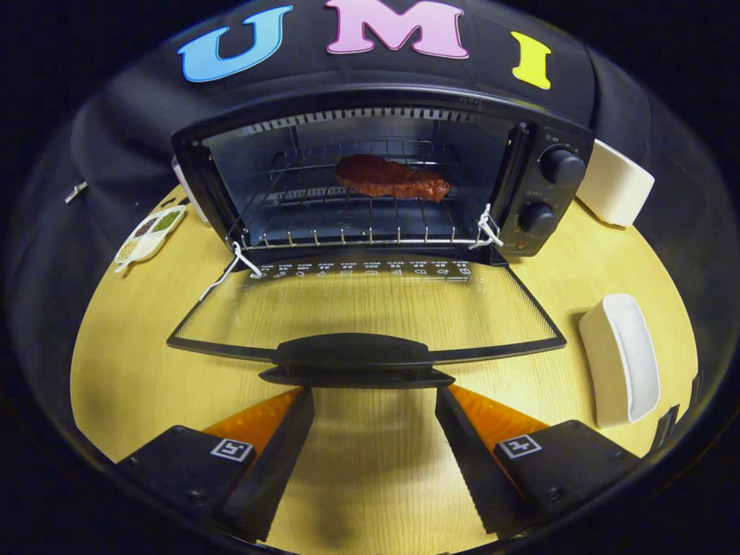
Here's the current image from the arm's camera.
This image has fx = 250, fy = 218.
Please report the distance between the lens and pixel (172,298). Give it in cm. The camera is 24.9 centimetres from pixel (172,298).
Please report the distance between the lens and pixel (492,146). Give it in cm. The camera is 16.8 centimetres from pixel (492,146).
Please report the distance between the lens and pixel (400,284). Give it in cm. The camera is 24.3 centimetres from pixel (400,284).
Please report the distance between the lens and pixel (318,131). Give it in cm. The camera is 32.7 centimetres from pixel (318,131).
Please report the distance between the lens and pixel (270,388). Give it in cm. The camera is 18.0 centimetres from pixel (270,388).
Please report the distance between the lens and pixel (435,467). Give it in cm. The camera is 13.1 centimetres from pixel (435,467).
